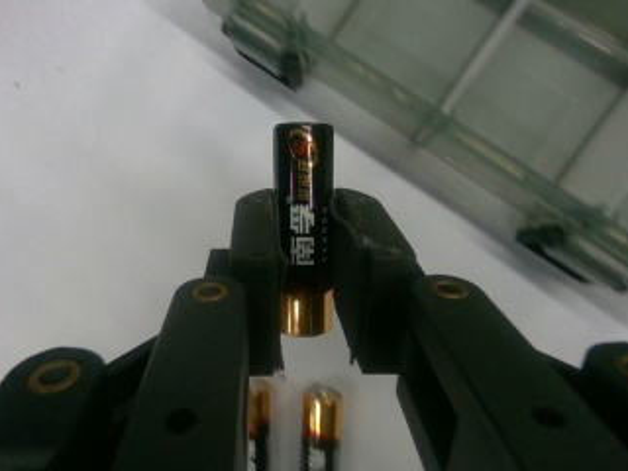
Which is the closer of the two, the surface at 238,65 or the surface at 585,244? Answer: I'd say the surface at 585,244.
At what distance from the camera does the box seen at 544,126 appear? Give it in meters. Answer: Looks like 0.155 metres.
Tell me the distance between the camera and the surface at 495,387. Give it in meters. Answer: Its depth is about 0.056 metres.
